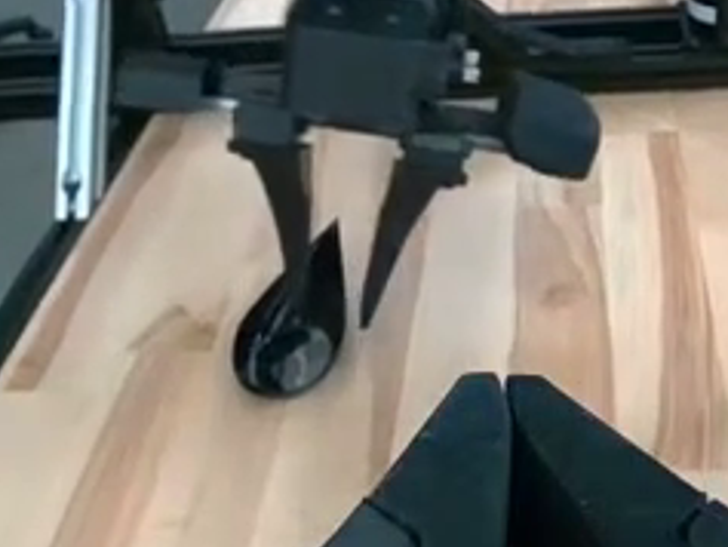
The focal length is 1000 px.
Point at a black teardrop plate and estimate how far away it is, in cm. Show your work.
Pixel: (287, 336)
Edge pixels: (243, 384), (345, 282)
Apparent span = sqrt((345 - 243)**2 + (384 - 282)**2) = 144 px
Physical span ~ 6.1 cm
Distance = focal length * physical span / apparent span = 1000 * 6.1 / 144 = 42.4 cm
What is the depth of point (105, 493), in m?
0.390
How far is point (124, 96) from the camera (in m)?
0.385
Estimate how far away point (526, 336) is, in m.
0.435
